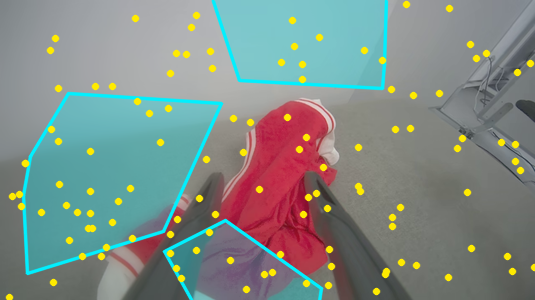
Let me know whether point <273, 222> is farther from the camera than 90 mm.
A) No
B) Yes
B) Yes
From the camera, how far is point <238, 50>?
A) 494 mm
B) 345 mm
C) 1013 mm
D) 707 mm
A) 494 mm
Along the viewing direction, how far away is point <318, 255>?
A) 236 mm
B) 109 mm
A) 236 mm
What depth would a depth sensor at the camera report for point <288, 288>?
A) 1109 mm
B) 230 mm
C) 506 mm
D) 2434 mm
B) 230 mm
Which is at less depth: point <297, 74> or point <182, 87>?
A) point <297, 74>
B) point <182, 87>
B) point <182, 87>
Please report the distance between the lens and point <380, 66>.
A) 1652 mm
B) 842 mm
B) 842 mm
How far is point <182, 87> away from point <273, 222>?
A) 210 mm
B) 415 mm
B) 415 mm
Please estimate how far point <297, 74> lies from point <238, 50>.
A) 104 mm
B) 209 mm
B) 209 mm
